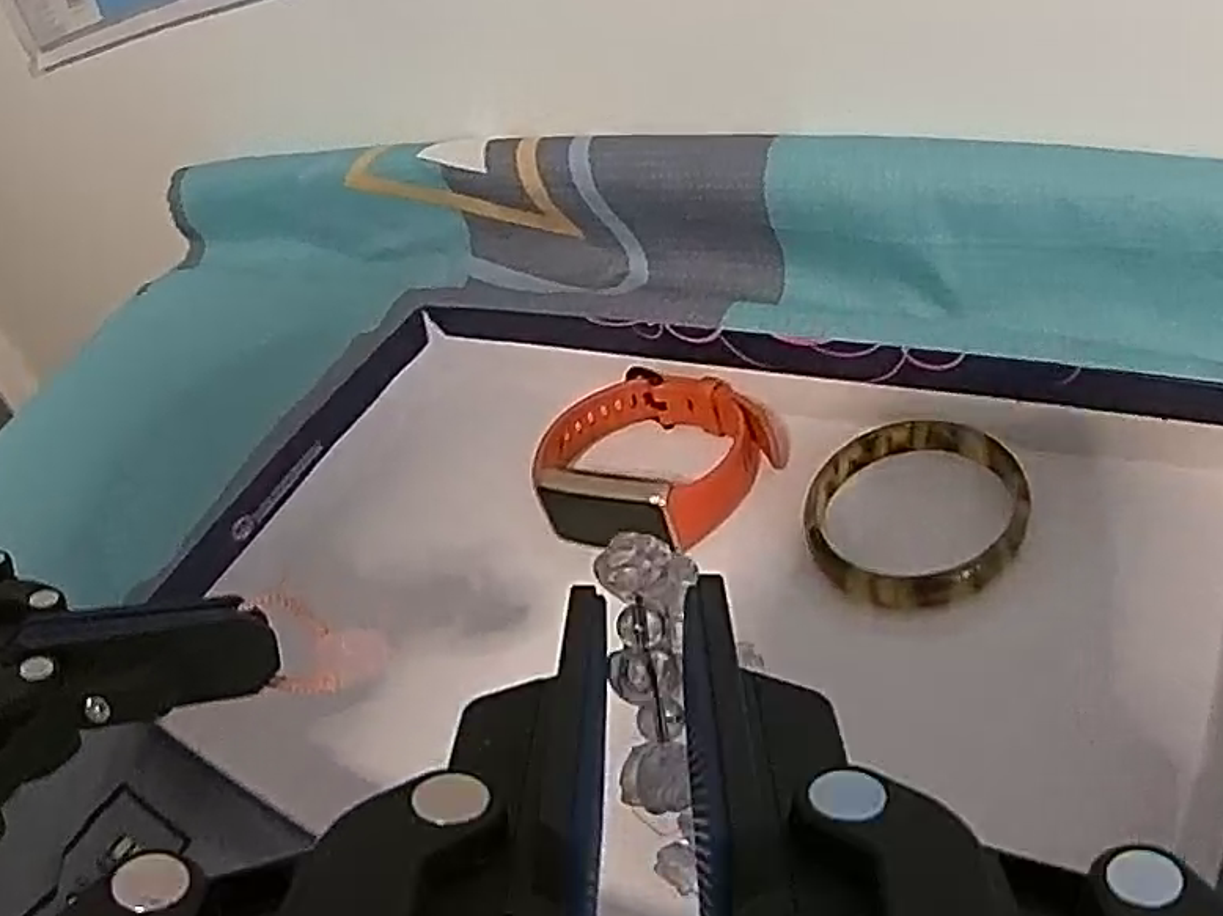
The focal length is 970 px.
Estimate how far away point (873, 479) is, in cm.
26.8
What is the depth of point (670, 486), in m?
0.258
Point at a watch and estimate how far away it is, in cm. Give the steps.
Location: (593, 506)
Edge pixels: (558, 533), (739, 394)
Size in the image = √((739 - 558)² + (533 - 394)²) = 228 px
True size ≈ 6.8 cm
Depth = focal length · true size / size in the image = 970 · 6.8 / 228 = 28.9 cm
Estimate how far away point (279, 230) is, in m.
0.539
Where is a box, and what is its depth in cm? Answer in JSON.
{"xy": [1090, 704], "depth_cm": 19.6}
